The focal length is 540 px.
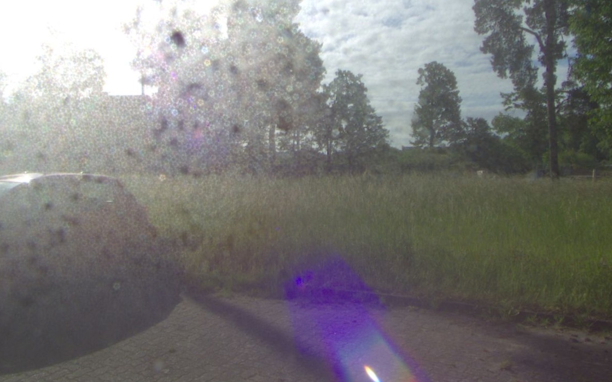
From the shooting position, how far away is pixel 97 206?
8.23 metres

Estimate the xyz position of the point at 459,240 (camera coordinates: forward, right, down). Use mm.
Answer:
(7418, 1989, 627)

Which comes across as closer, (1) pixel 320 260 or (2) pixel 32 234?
(2) pixel 32 234

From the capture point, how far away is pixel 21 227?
18.7ft

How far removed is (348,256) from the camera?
7.29 metres

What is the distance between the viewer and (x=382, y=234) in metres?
7.80

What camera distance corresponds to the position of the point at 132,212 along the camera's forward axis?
7308 millimetres

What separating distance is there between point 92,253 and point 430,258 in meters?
4.25

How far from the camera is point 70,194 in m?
6.41

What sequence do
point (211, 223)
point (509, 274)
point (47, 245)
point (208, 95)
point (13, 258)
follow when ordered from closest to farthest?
point (13, 258) → point (47, 245) → point (509, 274) → point (211, 223) → point (208, 95)

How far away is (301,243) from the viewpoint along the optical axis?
7382mm

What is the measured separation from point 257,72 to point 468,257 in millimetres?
51902

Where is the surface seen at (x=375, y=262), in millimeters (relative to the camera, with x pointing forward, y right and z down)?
(6968, 848, 858)

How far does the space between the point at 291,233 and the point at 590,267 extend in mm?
3597

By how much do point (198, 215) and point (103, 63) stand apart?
217 ft

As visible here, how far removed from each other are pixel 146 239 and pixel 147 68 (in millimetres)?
47045

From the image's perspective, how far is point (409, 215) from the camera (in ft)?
24.3

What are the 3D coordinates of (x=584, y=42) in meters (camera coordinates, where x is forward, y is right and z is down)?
(27.78, 13.35, -6.94)

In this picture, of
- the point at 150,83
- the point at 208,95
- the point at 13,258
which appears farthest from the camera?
the point at 208,95

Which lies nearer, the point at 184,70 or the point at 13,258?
the point at 13,258

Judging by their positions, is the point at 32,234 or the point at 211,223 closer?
the point at 32,234

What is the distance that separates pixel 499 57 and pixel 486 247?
4069 centimetres

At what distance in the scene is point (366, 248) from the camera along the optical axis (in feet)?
24.1
